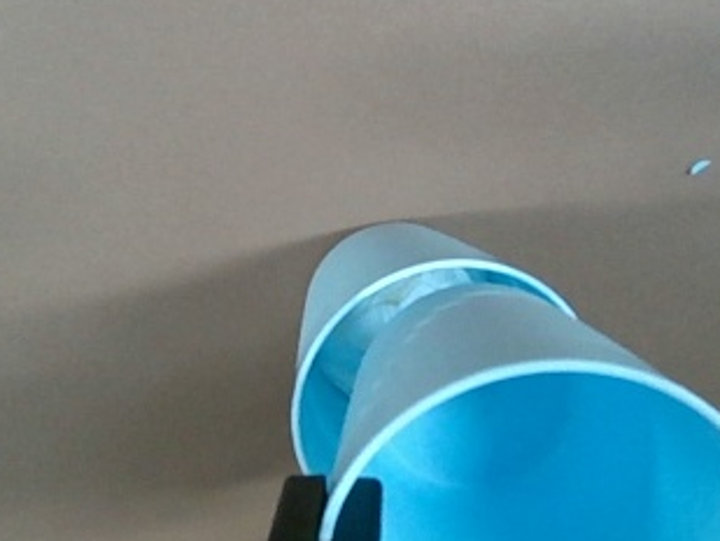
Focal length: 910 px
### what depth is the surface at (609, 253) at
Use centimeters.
30.2 centimeters

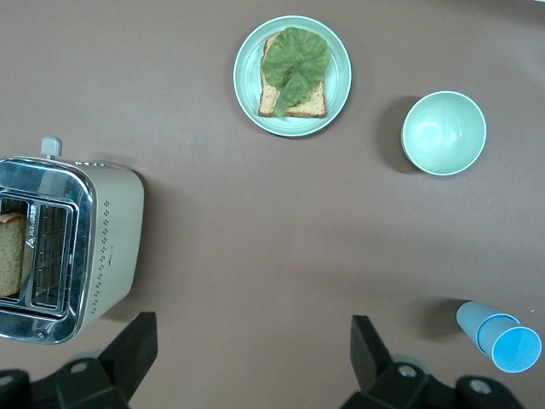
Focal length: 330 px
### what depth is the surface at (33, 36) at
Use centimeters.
58.1 centimeters

